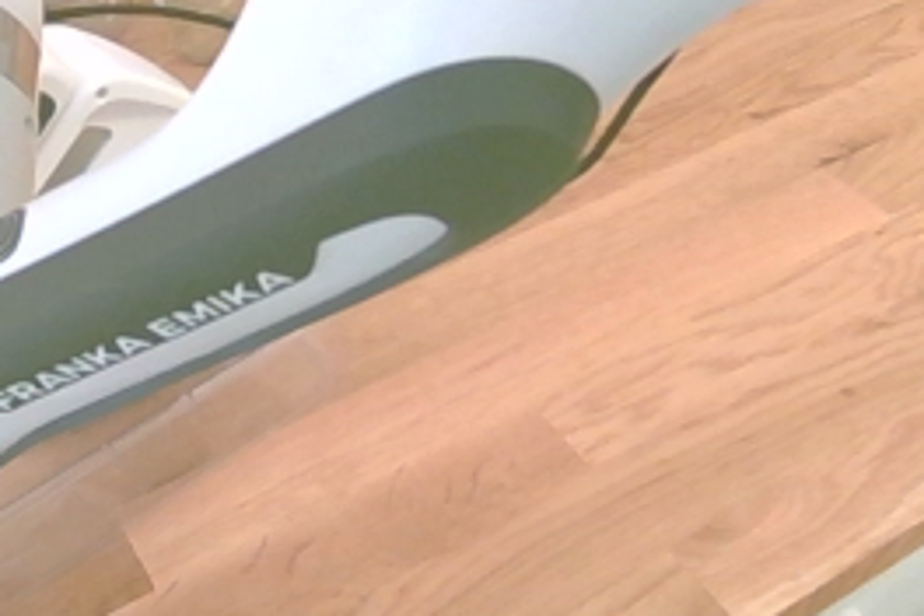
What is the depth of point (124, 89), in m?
0.53
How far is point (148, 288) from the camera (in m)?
0.28
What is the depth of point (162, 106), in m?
0.55
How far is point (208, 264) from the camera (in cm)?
27.6
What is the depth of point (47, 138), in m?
0.51
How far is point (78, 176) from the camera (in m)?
0.54
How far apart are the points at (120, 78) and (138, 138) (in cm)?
3.7
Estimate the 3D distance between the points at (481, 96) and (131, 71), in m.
0.29
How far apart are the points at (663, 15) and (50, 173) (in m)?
0.32
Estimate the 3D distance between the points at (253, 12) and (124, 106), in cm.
27.4
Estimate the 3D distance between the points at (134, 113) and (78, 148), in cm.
2.6
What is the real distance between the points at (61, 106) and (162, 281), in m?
0.24
